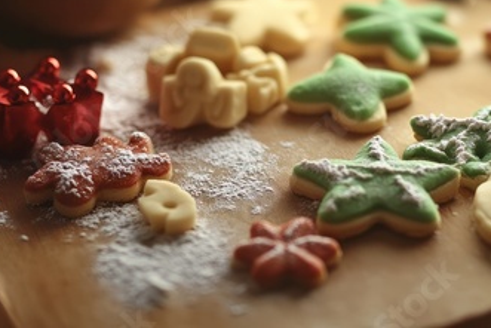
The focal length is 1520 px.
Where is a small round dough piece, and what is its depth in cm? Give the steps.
Location: (168, 207)
Edges: (144, 187), (192, 227)
Size in pixels = √((192 − 144)² + (227 − 187)²) = 62 px
True size ≈ 2.6 cm
Distance = focal length × true size ÷ size in pixels = 1520 × 2.6 ÷ 62 = 63.7 cm
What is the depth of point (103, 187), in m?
0.645
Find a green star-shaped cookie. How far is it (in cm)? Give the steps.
Location: (376, 190)
Edges: (292, 189), (454, 193)
Size in pixels = √((454 − 292)² + (193 − 189)²) = 162 px
True size ≈ 6.7 cm
Distance = focal length × true size ÷ size in pixels = 1520 × 6.7 ÷ 162 = 62.9 cm
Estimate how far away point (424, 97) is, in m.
0.728
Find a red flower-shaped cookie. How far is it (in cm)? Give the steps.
Location: (95, 172)
Edges: (24, 189), (168, 158)
Size in pixels = √((168 − 24)² + (189 − 158)²) = 147 px
True size ≈ 6.3 cm
Distance = focal length × true size ÷ size in pixels = 1520 × 6.3 ÷ 147 = 65.1 cm
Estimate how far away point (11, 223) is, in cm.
63.8
